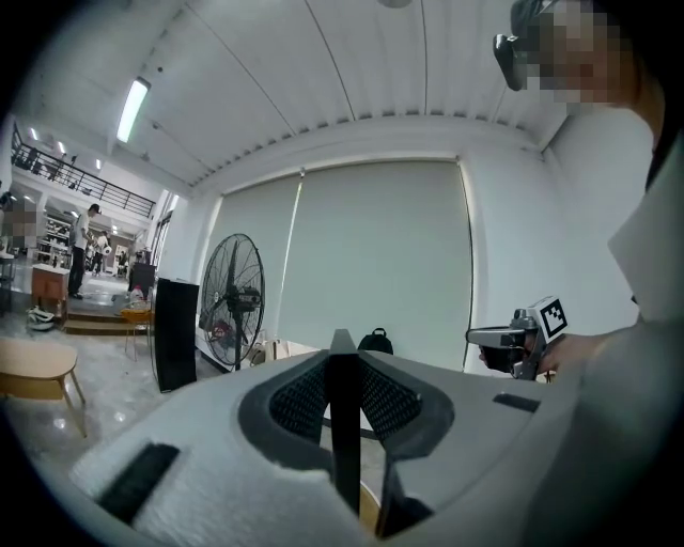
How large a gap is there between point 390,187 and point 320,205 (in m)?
0.751

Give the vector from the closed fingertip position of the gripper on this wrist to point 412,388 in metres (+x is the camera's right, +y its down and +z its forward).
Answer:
(0.023, -0.002, -0.052)

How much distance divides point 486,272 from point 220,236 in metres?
3.272

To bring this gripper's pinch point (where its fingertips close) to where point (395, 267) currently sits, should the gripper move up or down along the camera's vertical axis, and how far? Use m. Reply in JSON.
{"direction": "up", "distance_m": 0.086}

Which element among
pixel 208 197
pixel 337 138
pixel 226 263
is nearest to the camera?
pixel 226 263

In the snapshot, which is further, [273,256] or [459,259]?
[273,256]

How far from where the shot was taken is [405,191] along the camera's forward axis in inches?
54.30

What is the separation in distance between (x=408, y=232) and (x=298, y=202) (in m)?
1.262

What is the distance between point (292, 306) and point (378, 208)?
1260 mm

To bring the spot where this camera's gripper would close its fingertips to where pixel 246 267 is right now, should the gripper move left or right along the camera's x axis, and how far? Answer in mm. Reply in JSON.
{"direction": "left", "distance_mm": 542}

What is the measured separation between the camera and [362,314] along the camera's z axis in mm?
1313

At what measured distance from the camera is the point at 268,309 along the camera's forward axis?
164.5 centimetres

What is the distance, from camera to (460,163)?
4.058 ft

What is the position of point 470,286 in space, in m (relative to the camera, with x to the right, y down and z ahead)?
(1.036, 0.123, 1.090)

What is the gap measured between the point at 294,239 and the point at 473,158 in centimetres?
197.4

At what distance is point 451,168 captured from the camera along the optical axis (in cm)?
127.3

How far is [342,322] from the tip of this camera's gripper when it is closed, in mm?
1303

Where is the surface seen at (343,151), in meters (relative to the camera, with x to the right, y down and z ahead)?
(0.021, -1.328, 1.532)

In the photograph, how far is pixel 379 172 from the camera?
1499mm

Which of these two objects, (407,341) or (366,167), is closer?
(407,341)

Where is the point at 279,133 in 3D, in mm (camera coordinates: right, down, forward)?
(-773, -1729, 1563)

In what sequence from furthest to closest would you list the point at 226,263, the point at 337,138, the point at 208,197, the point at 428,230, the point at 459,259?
the point at 208,197 → the point at 337,138 → the point at 428,230 → the point at 459,259 → the point at 226,263

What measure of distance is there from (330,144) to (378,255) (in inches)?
53.75

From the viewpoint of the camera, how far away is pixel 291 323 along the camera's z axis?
4.986 ft

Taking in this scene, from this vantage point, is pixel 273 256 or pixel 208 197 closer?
pixel 273 256

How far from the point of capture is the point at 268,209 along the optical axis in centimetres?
192.0

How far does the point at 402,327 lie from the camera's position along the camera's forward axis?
1.200 m
